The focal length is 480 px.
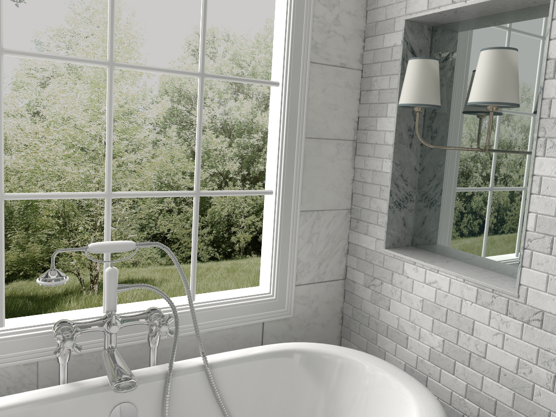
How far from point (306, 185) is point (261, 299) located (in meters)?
0.61

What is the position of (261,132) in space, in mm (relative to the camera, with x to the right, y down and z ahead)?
(-267, -934, 8019)

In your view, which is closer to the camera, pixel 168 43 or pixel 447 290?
pixel 447 290

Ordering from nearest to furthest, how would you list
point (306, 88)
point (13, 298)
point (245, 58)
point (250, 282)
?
point (306, 88) → point (13, 298) → point (245, 58) → point (250, 282)

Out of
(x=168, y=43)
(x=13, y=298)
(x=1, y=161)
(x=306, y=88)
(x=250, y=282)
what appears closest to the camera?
(x=1, y=161)

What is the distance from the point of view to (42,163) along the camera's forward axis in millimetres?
6390

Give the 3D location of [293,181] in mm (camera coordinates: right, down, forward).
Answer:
(76, -35, 2362)

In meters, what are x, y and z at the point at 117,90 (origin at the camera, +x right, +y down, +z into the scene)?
(-2.26, -1.37, 6.76)

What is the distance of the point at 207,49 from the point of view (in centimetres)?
735

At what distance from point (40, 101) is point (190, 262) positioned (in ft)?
10.5

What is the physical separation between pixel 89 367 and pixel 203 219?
574 centimetres

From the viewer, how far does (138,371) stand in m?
1.84

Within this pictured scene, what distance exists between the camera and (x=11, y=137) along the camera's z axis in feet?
20.2

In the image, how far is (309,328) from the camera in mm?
2538

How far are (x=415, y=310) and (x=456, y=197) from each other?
550 mm

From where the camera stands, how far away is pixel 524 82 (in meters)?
1.93

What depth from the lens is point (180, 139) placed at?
732 cm

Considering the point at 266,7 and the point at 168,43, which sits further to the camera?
the point at 266,7

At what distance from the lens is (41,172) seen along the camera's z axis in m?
6.40

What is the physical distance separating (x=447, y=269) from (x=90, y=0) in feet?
20.2

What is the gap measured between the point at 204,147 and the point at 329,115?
5311 millimetres

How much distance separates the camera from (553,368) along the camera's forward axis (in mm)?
1655

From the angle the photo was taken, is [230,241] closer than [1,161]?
No
